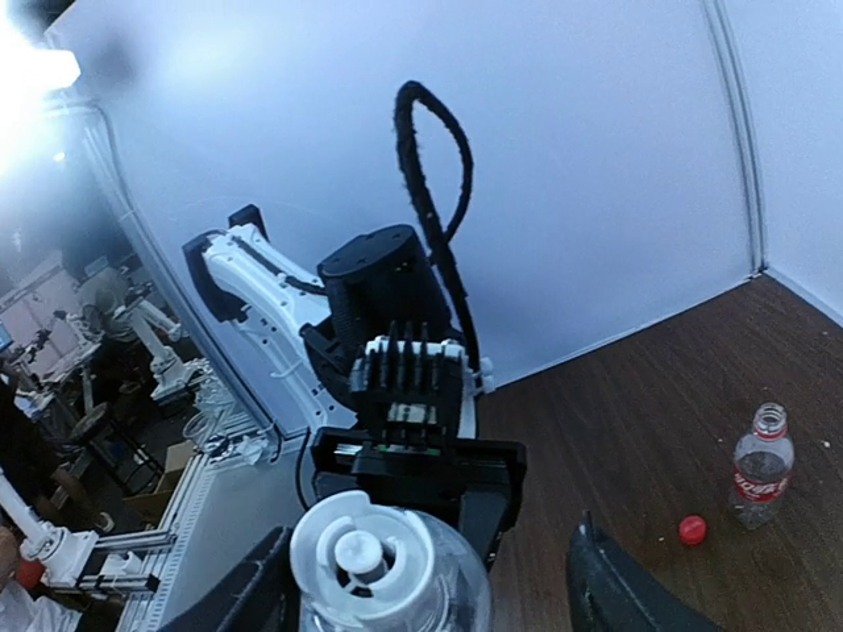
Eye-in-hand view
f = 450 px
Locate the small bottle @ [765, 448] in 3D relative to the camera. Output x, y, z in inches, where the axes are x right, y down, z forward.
(11.6, 4.6, 11.8)
